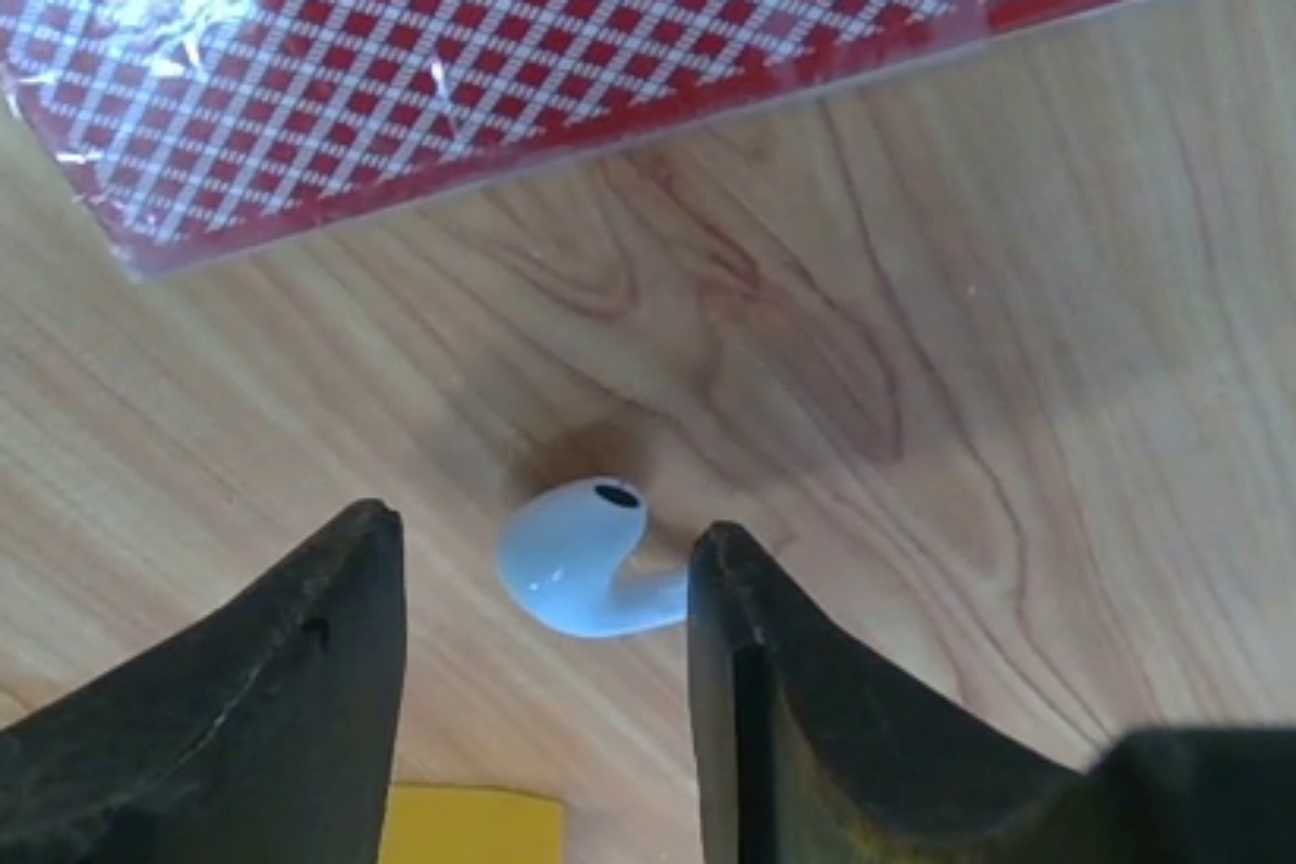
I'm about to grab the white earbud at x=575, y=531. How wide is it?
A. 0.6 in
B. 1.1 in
A
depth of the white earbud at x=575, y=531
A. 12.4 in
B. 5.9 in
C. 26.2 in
B
